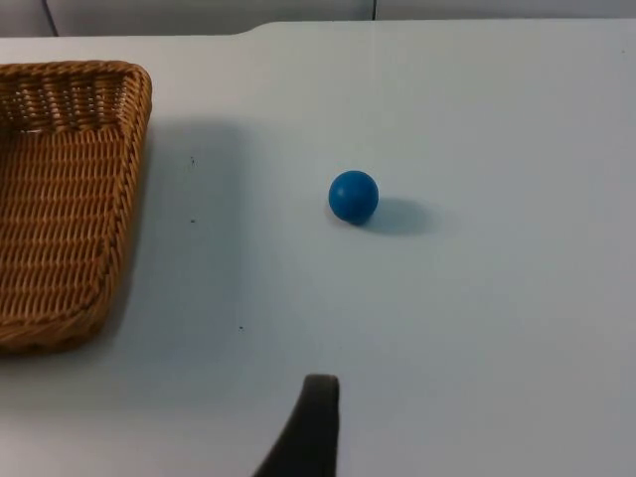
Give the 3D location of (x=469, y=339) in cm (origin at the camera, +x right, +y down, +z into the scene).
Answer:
(10.8, 5.9, 43.2)

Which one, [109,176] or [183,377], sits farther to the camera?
[109,176]

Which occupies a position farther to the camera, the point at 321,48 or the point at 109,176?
the point at 321,48

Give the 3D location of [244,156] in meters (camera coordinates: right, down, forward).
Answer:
(-0.066, -0.090, 0.550)

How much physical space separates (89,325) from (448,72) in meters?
0.445

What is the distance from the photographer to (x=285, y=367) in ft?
1.363

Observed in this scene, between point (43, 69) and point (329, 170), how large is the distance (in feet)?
0.853

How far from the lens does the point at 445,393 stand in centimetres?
40.5

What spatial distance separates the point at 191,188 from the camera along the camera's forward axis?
0.523 meters

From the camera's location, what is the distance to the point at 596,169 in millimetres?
549

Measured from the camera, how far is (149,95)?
506mm

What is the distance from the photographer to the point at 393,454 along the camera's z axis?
1.241 feet

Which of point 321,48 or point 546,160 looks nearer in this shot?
point 546,160

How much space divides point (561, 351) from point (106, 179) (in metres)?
0.383

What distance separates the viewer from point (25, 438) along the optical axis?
0.380 metres

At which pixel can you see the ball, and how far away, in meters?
(353, 195), 0.475 meters

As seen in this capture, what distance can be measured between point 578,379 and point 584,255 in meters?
0.114

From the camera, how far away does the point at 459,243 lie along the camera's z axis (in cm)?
48.9
